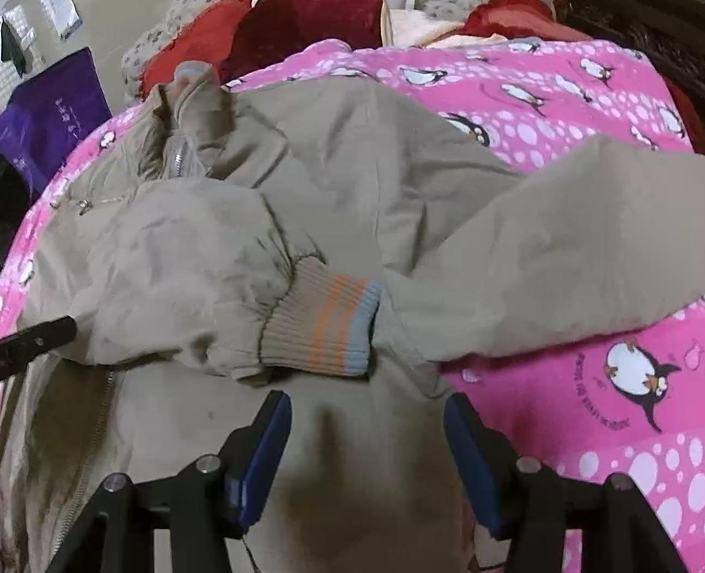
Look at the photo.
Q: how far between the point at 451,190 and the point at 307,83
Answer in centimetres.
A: 13.5 centimetres
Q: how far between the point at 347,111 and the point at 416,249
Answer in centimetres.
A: 10.9 centimetres
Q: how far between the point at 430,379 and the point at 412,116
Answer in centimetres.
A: 16.9 centimetres
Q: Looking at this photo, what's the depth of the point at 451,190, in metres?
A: 0.209 metres
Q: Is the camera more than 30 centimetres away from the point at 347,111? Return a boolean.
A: false
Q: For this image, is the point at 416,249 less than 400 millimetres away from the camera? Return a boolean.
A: true
